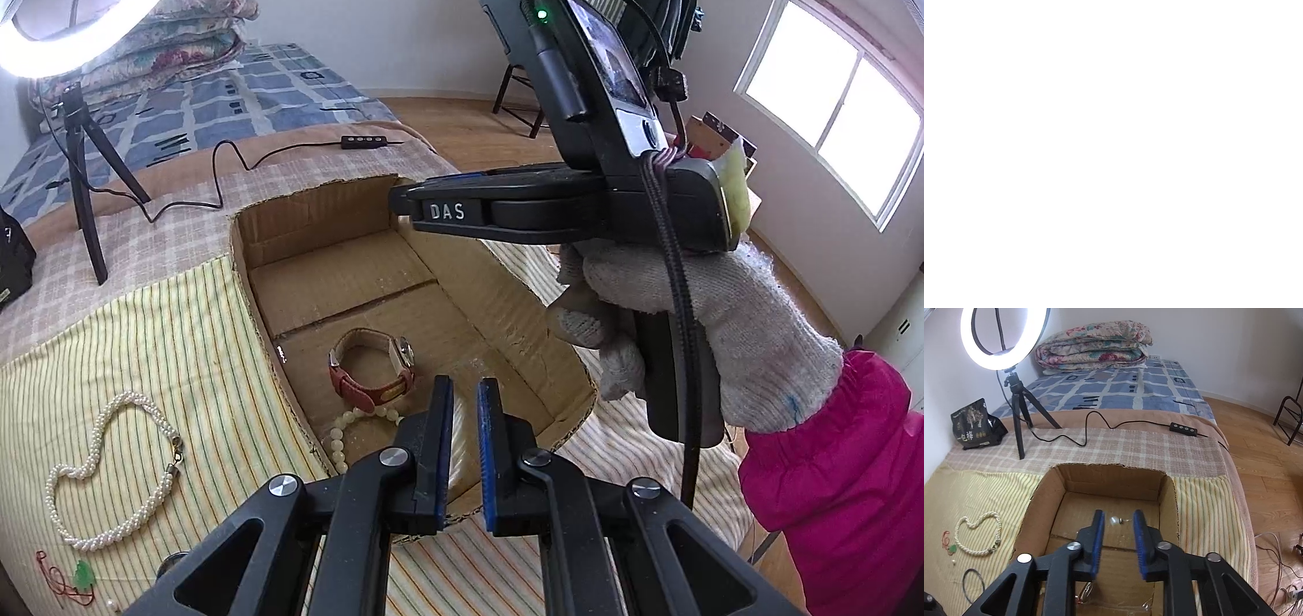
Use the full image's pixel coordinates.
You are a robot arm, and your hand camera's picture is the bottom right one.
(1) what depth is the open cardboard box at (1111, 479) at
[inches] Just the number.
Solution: 8.9
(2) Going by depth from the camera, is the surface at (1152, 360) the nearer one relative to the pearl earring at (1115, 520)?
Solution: no
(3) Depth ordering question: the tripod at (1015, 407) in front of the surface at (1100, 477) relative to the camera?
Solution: no
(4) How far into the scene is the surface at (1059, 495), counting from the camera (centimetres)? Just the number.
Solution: 24.2
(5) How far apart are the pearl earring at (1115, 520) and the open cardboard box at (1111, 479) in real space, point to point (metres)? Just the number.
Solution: 0.058
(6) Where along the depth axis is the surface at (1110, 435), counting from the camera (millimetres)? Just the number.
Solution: 370
